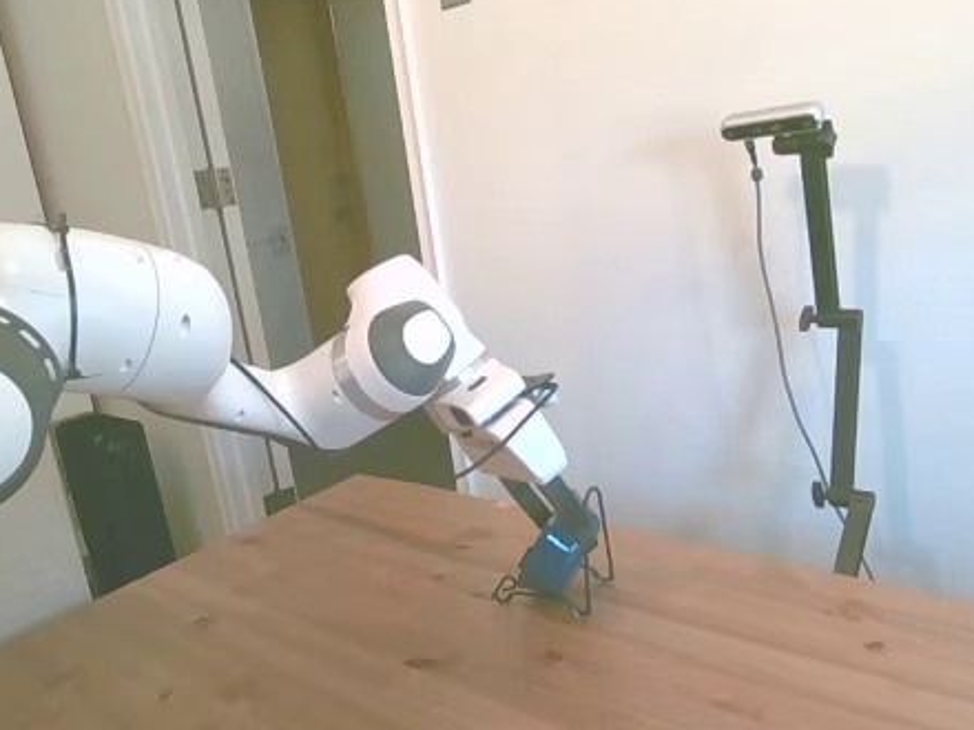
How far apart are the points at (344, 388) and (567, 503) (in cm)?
25.2
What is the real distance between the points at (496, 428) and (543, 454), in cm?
5.0
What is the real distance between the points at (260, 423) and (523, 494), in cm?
31.1
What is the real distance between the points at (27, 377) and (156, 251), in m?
0.154
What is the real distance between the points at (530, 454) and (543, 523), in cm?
17.5
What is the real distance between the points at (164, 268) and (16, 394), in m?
0.154
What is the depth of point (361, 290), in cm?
81.7
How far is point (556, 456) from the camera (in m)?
0.806
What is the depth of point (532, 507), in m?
0.945
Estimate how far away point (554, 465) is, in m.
0.806
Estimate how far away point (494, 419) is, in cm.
80.8
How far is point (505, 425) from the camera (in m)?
0.800
